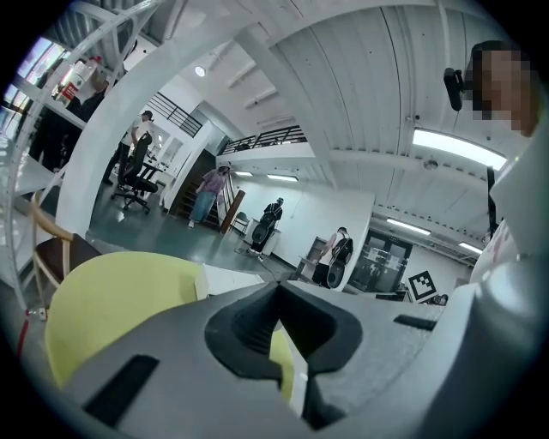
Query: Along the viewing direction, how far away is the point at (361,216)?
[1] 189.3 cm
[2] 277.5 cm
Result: [2]
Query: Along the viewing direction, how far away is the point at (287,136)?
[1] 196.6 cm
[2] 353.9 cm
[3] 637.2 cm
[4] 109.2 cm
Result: [2]
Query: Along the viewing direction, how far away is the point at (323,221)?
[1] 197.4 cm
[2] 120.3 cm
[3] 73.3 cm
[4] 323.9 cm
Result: [4]
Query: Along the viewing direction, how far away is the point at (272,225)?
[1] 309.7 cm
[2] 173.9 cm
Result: [1]
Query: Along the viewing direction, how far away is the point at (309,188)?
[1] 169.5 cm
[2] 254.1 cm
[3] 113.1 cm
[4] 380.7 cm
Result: [4]
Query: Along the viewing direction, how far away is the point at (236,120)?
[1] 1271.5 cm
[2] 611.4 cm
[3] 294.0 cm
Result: [2]
